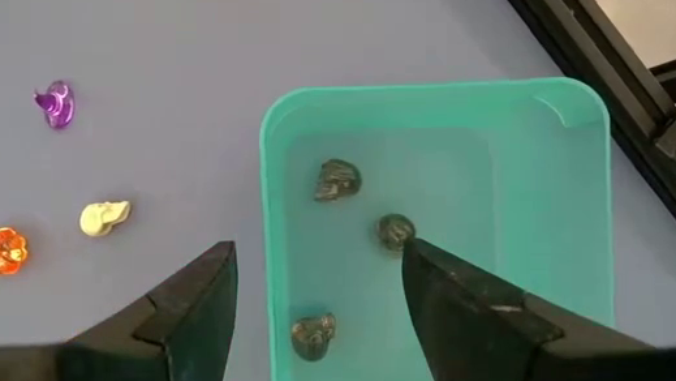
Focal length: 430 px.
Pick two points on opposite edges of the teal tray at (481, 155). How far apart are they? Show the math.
True size: about 14.1 cm
Edges: (268, 263), (610, 249)
Apparent size = sqrt((610 - 268)^2 + (263 - 249)^2) = 342 px
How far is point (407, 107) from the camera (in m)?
0.184
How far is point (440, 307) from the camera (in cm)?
8.5
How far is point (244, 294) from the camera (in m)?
0.218
